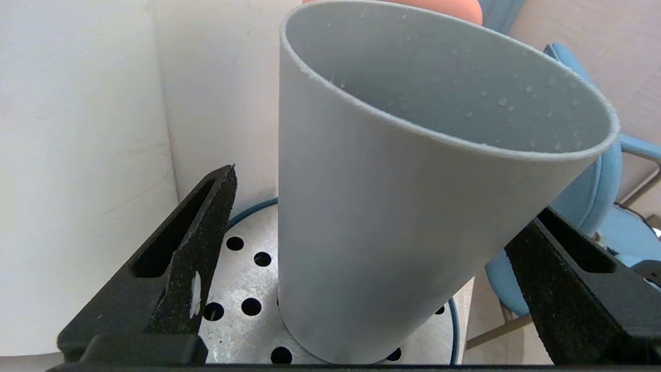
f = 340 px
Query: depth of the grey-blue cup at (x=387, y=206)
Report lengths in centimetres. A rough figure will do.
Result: 7 cm
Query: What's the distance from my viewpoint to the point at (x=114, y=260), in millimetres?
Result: 123 mm
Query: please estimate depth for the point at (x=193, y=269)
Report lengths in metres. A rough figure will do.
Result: 0.09 m
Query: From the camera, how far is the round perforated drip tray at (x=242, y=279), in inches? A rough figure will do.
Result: 6 in
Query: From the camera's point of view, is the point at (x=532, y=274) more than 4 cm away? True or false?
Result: true
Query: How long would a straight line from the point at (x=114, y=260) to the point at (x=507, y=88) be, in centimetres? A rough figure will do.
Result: 15 cm
